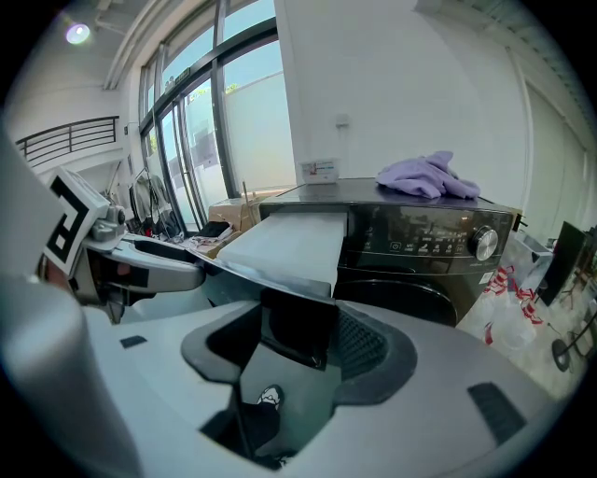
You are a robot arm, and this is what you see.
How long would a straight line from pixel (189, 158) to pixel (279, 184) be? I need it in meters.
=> 1.54 m.
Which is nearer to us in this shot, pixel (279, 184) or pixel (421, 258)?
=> Pixel (421, 258).
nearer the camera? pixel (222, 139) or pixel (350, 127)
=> Pixel (350, 127).
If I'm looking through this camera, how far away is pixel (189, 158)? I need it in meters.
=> 1.61 m.
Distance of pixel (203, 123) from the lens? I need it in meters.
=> 1.34 m.
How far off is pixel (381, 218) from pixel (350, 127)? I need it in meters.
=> 0.91 m.
